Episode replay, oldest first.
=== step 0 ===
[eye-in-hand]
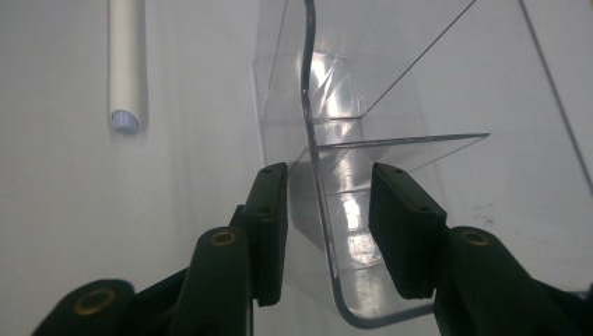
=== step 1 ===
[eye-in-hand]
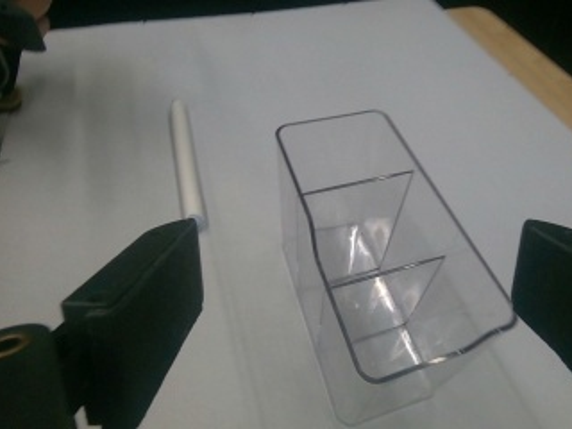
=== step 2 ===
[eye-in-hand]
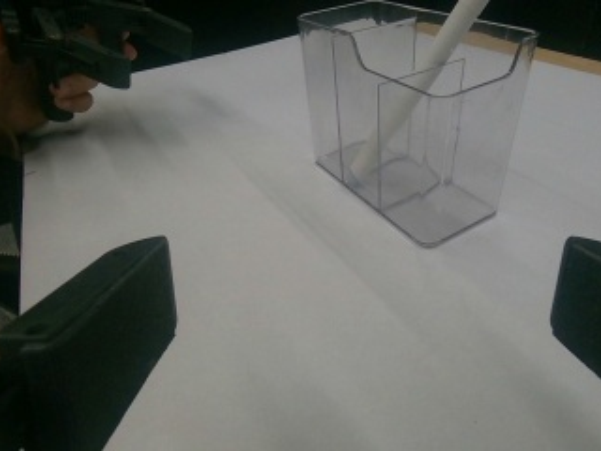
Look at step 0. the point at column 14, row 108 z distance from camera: 14.4 cm
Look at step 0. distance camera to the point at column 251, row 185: 16.1 cm
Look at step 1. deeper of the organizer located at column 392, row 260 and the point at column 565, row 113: the point at column 565, row 113
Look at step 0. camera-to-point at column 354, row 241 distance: 17.1 cm
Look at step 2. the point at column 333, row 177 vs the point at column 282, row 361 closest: the point at column 282, row 361
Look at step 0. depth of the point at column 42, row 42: 15.5 cm
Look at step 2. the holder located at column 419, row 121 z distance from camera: 18.4 cm
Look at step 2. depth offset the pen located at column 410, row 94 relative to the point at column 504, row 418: 3.3 cm
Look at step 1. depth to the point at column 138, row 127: 35.5 cm
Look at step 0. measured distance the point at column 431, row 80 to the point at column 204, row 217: 17.1 cm
